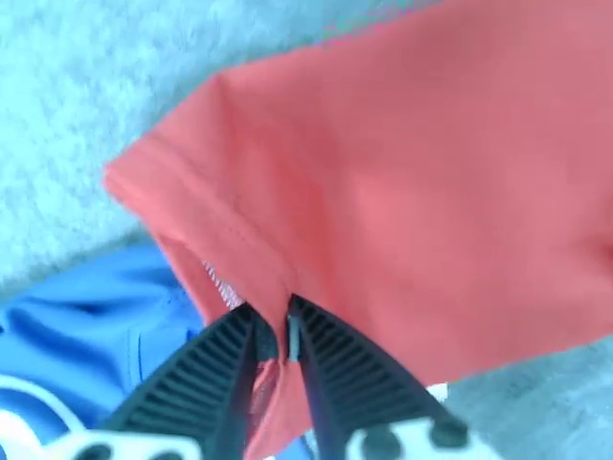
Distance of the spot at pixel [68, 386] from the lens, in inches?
7.0

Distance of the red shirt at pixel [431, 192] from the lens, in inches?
6.2

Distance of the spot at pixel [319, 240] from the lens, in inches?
6.4

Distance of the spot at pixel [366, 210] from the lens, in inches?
6.4

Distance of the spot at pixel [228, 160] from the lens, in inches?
5.8

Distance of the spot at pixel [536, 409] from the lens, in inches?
7.9

